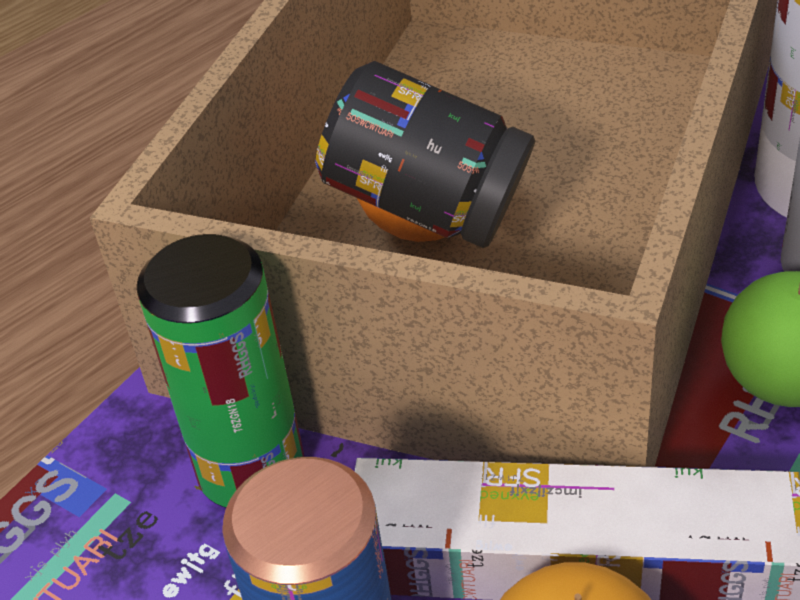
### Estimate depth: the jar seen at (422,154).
60.2 centimetres

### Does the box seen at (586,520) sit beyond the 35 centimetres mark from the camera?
yes

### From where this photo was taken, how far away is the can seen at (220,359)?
52.8 centimetres

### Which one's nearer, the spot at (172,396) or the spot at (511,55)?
the spot at (172,396)

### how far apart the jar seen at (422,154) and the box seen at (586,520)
18.7 centimetres

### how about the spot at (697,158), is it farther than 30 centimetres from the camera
yes

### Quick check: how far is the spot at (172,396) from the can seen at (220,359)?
4.4 centimetres

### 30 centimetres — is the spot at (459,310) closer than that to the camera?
no

